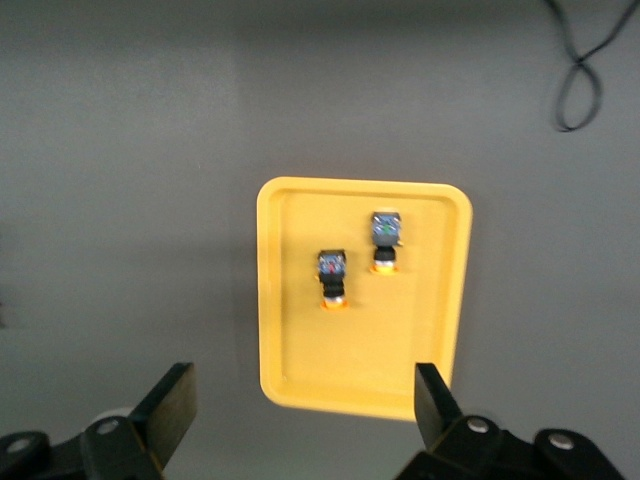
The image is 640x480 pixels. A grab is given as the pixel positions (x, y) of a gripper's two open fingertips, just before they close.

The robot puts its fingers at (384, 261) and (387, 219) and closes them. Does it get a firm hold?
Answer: No

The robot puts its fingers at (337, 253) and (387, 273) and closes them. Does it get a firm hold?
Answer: No

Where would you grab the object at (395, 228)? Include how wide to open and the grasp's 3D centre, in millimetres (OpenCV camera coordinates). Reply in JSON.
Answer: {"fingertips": [[364, 240], [408, 241]], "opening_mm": 57, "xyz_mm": [83, -1, 509]}

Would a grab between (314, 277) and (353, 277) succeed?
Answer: Yes

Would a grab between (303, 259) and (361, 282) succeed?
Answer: Yes

